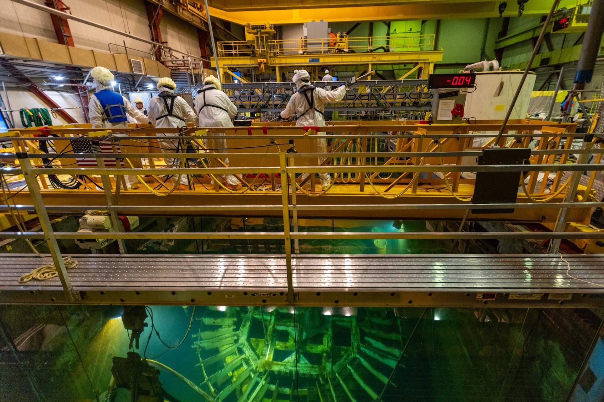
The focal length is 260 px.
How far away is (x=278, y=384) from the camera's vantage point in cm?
286

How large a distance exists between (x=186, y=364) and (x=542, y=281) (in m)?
3.72

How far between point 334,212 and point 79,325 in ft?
12.4

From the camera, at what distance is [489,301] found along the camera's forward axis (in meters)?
2.22

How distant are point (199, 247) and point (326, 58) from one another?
37.7 ft

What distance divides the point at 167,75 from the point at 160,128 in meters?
11.8

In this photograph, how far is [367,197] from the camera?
4.00 meters

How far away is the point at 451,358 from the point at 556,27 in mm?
12199

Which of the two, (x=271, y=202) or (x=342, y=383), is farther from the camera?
(x=271, y=202)

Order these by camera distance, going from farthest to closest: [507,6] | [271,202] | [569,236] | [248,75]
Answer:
[248,75] → [507,6] → [271,202] → [569,236]

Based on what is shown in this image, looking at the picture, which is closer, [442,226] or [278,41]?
[442,226]

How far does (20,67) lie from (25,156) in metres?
8.74

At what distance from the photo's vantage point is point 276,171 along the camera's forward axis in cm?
201

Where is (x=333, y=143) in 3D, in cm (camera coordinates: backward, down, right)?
(-480, -105, 57)

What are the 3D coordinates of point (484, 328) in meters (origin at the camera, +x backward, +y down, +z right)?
(-3.42, 1.65, 2.37)

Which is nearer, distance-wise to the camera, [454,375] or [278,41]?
[454,375]

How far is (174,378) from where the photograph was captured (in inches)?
115

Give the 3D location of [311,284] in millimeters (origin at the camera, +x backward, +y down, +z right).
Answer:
(-2305, 735, 87)

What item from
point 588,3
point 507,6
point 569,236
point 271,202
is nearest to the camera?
point 569,236

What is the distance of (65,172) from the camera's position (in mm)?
2064

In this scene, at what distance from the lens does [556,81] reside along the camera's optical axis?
1467 cm

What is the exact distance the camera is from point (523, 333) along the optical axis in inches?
129

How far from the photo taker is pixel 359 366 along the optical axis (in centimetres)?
302
